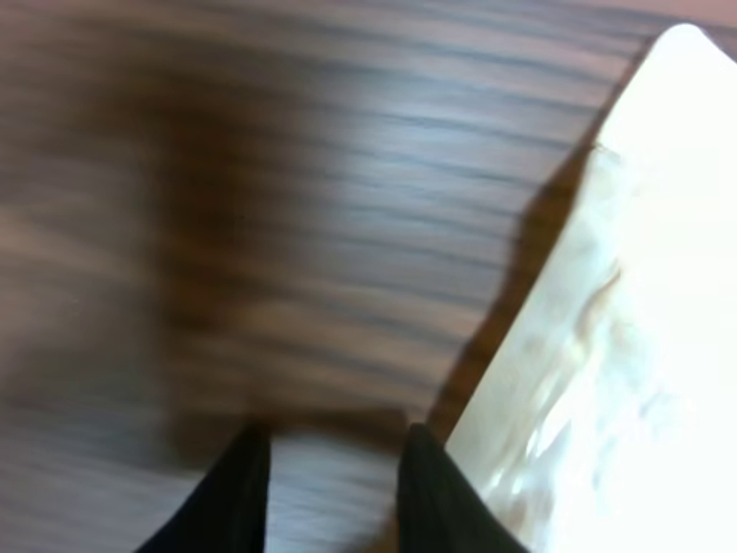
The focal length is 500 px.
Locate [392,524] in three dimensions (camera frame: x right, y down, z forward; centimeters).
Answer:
(0.4, 4.2, 8.4)

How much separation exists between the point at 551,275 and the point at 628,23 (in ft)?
0.159

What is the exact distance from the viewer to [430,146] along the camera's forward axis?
93mm

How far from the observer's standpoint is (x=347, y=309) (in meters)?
0.096

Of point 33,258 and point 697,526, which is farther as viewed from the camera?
point 697,526

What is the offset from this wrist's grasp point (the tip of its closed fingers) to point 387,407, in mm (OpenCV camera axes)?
(12, -8, 7)

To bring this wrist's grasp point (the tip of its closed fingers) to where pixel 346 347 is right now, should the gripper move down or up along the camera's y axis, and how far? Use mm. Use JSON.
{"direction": "up", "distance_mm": 20}

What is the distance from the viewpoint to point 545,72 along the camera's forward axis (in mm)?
95

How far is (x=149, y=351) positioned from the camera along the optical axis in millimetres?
91

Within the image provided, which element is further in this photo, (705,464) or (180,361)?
(705,464)

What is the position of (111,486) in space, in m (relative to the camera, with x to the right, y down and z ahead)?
(-0.051, 0.042, 0.094)

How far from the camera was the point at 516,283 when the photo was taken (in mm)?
101

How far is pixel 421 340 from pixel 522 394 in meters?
0.024

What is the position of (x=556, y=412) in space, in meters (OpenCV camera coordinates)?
(0.038, 0.028, 0.104)

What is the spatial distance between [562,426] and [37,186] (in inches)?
4.33

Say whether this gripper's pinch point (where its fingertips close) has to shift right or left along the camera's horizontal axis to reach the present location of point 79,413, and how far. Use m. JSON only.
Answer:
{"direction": "left", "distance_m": 0.047}

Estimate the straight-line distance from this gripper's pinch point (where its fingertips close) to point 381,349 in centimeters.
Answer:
2.3

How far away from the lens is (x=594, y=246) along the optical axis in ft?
0.331

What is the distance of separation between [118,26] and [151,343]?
0.055m

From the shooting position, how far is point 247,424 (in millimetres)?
97

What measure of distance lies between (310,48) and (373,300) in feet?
0.154

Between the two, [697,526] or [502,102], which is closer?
[502,102]

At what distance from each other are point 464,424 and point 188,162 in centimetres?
7.4

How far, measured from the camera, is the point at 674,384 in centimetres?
10.7

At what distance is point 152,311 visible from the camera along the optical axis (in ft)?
0.293
